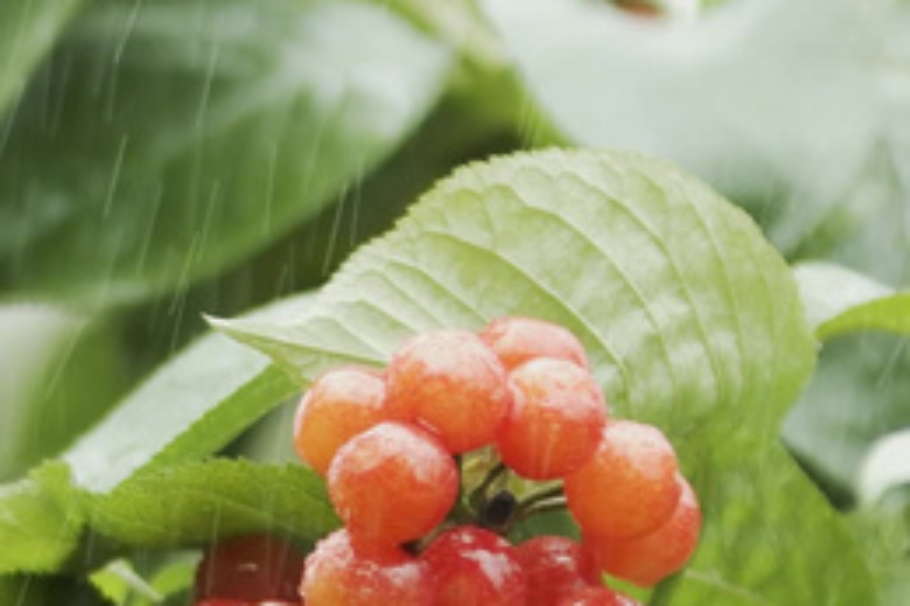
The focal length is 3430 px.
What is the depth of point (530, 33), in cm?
58.4
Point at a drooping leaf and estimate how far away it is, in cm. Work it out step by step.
Location: (593, 278)
Edges: (229, 327), (803, 320)
Apparent size = √((803 − 229)² + (327 − 320)²) = 574 px
Physical size ≈ 6.9 cm
Depth = focal length × physical size / apparent size = 3430 × 6.9 / 574 = 41.2 cm
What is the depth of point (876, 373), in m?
0.524
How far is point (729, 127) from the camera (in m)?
0.574
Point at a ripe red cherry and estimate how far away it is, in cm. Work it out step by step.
Location: (393, 485)
Edges: (334, 506), (453, 460)
Apparent size = √((453 − 334)² + (506 − 460)²) = 128 px
Physical size ≈ 1.4 cm
Depth = focal length × physical size / apparent size = 3430 × 1.4 / 128 = 37.5 cm
